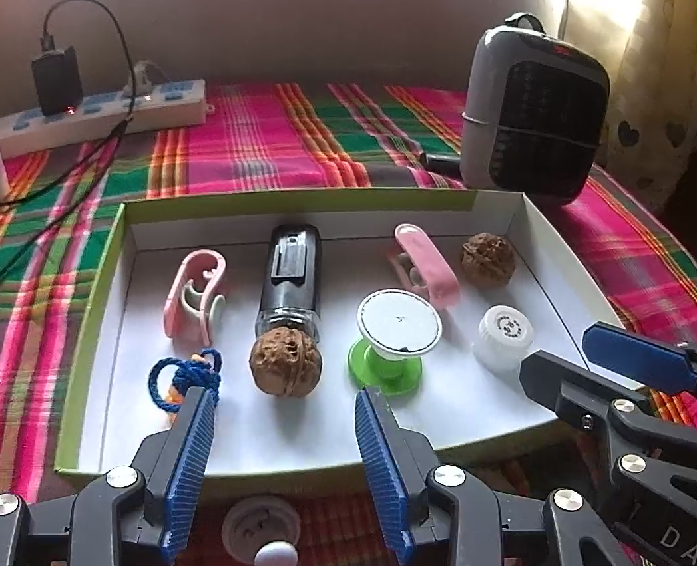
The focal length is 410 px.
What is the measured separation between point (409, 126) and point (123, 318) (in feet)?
1.083

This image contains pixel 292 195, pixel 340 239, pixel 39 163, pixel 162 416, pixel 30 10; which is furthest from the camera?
pixel 30 10

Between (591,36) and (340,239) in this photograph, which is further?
(591,36)

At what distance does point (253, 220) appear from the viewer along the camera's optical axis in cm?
21.3

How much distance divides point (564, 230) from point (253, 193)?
9.39 inches

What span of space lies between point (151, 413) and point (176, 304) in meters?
0.050

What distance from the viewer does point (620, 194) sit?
0.378 meters

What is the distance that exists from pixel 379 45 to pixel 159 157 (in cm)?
37.8

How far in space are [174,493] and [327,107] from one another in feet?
1.344

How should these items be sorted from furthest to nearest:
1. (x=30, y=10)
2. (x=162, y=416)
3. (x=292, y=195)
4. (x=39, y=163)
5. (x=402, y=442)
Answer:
(x=30, y=10) > (x=39, y=163) > (x=292, y=195) > (x=162, y=416) > (x=402, y=442)

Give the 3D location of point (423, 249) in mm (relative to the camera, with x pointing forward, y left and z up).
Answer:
(204, -38, 17)

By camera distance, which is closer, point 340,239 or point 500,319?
point 500,319

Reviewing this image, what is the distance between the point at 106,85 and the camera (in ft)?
1.375

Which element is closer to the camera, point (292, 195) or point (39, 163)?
point (292, 195)

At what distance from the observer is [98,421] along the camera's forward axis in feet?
0.420

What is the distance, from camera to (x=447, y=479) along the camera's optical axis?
0.257ft

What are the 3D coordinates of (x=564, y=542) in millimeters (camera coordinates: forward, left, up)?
(57, -42, -47)

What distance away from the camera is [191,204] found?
0.198 metres

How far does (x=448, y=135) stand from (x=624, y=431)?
0.360m

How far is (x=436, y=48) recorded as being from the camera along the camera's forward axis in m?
0.538

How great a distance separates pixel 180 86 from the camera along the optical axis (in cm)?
36.3

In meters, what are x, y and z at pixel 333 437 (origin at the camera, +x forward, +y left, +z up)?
(0.152, 0.005, -0.060)

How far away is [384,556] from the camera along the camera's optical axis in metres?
0.121
